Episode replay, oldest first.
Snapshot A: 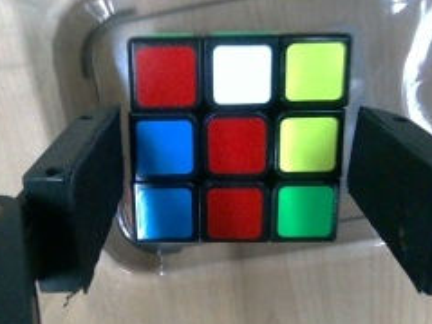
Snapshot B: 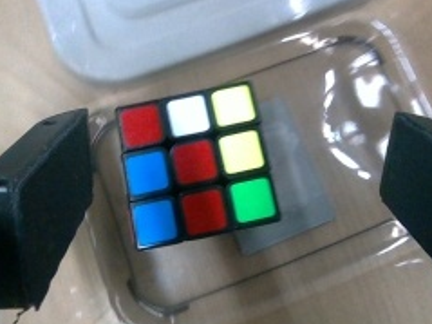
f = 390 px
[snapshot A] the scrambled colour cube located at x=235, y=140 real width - 1.8 inches.
